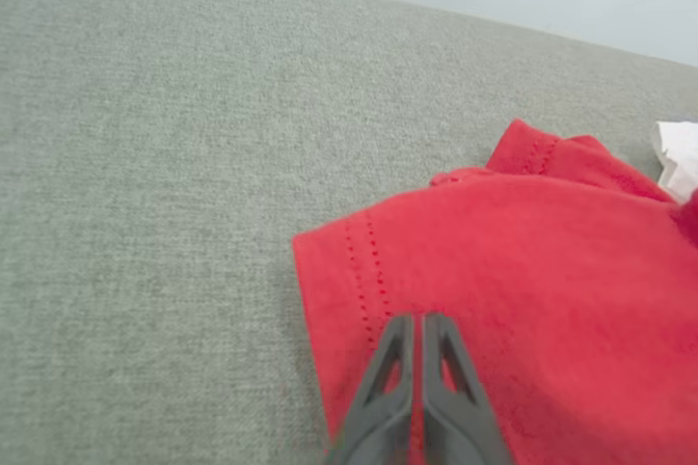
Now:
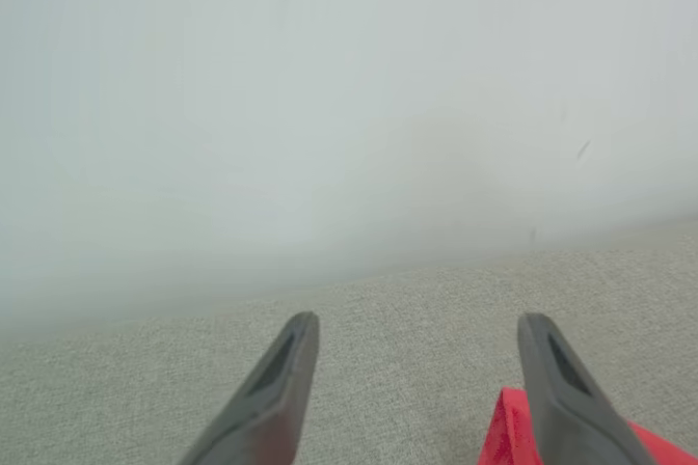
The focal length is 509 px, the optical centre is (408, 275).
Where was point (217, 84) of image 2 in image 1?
out of view
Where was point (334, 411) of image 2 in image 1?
[227, 17]
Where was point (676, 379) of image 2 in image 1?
[596, 109]
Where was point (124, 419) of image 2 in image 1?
out of view
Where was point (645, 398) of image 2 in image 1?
[558, 107]
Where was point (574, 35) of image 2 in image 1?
out of view
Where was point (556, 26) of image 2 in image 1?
out of view
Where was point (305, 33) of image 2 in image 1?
out of view
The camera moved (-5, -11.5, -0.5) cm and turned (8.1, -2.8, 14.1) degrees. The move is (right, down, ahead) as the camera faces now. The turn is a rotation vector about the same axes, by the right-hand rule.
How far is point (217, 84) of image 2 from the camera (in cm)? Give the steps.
In image 1: out of view, so can't triangulate
Depth ~ 32.6 cm
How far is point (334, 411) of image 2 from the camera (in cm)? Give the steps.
In image 1: (227, 17)
Lens distortion: small
Without the rotation = (227, 17) rotated by (-8.1, 2.8, -14.1) degrees = (218, 149)
Shift in y = 149 - 411 = -262 px
Pixels from centre = 149 - 275 = -126 px
Depth = (focal length * move down - pixels from centre * move ahead) / shift = (509 * (-11.5) - (-126) * (-0.5)) / (-262) = (-5853.5 - 63) / (-262) = -5916.5 / (-262) = 22.6 cm
